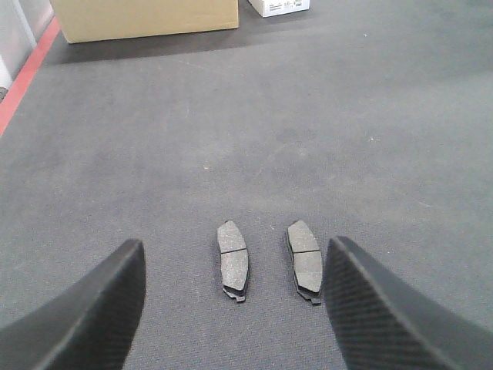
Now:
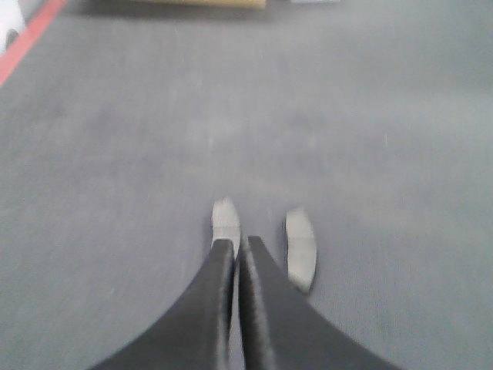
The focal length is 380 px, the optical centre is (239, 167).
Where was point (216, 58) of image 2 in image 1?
[200, 86]
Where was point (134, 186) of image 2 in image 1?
[139, 222]
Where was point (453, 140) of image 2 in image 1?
[436, 131]
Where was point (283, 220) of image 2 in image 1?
[285, 234]
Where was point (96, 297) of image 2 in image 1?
hidden
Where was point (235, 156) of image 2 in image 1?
[231, 178]
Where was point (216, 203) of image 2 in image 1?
[219, 229]
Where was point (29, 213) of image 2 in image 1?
[43, 263]
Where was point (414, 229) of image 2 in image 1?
[410, 223]
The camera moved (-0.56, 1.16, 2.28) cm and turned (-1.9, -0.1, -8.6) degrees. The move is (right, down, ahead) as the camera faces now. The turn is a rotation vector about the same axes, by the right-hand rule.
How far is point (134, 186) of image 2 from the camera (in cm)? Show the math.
Match in image 1: (139, 222)
Lens distortion: small
With the camera's turn undone = (139, 222) rotated by (1.9, 0.1, 8.6) degrees = (134, 194)
Parallax in y = 194 - 186 = 8 px, too small to triangulate
Depth by eye: about 50.7 cm
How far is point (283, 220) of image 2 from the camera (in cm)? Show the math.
Match in image 1: (285, 234)
Lens distortion: small
With the camera's turn undone = (285, 234) rotated by (1.9, 0.1, 8.6) degrees = (276, 227)
Parallax in x = 276 - 283 = -7 px, too small to triangulate
Depth by eye: about 47.8 cm
